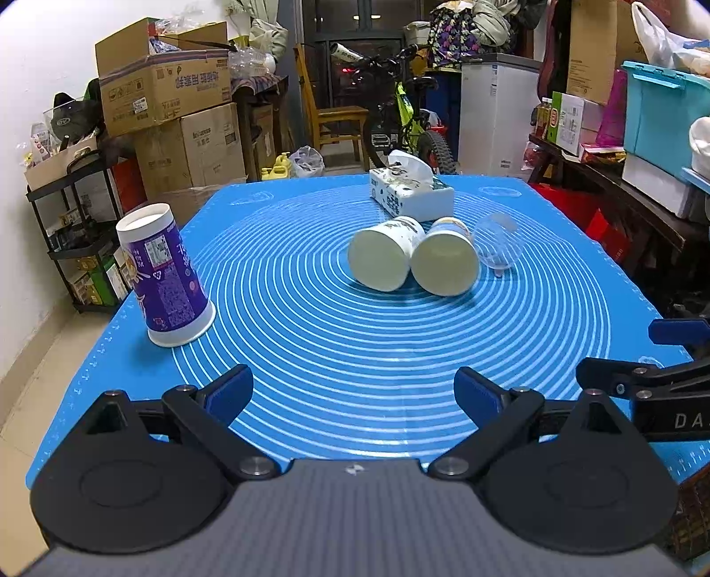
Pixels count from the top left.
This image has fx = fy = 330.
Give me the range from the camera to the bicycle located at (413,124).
115.3cm.
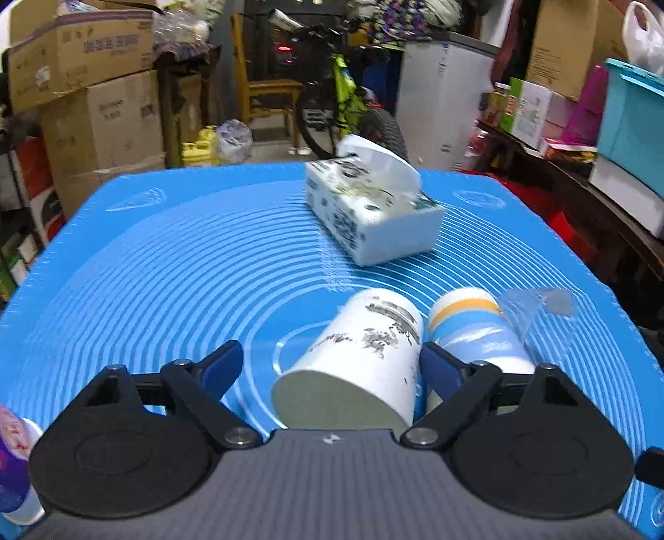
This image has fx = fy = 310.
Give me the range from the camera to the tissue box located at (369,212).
25.0cm.
